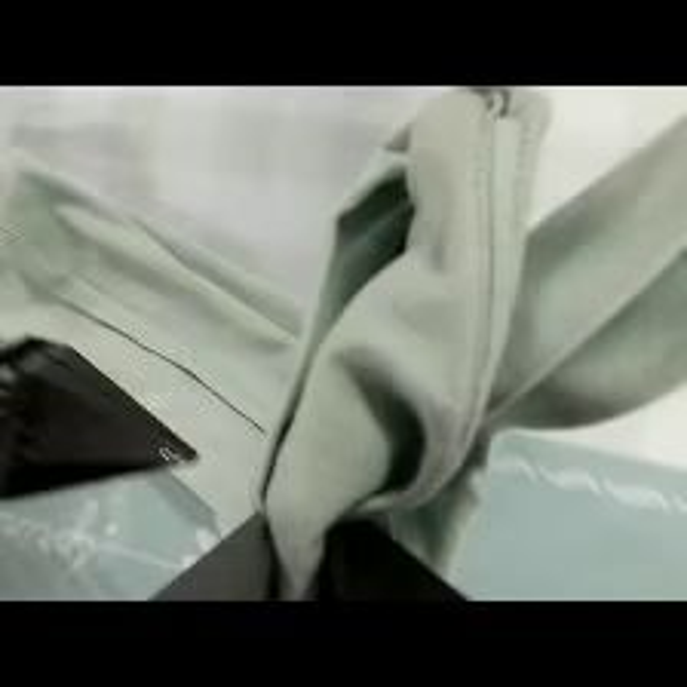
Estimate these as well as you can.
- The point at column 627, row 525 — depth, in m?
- It's about 0.396 m away.
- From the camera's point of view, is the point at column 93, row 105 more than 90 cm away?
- No
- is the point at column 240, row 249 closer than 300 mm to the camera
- No
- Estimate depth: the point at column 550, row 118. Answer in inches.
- The depth is 16.0 in.
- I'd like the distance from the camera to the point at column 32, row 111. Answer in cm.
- Close to 50.3 cm.
